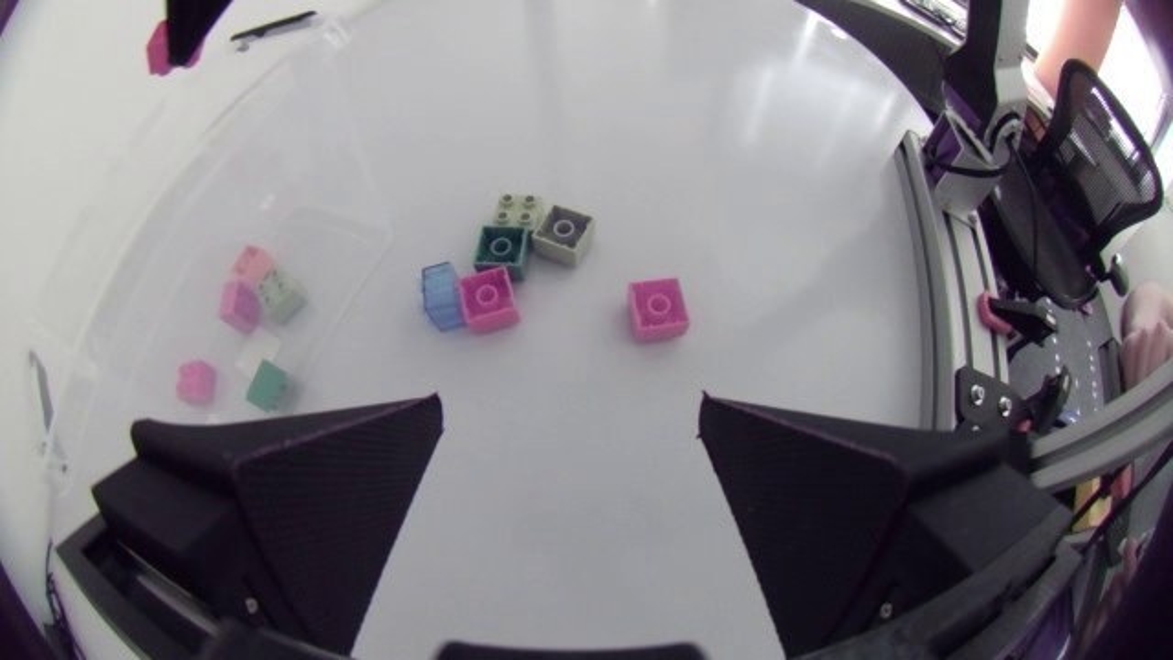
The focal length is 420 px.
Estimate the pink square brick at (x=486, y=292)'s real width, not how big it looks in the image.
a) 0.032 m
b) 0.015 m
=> a) 0.032 m
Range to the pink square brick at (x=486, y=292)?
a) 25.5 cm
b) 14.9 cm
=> a) 25.5 cm
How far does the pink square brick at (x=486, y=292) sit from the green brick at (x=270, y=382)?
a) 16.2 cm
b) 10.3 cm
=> a) 16.2 cm
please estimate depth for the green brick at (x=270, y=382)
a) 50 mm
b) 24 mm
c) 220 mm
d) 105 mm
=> c) 220 mm
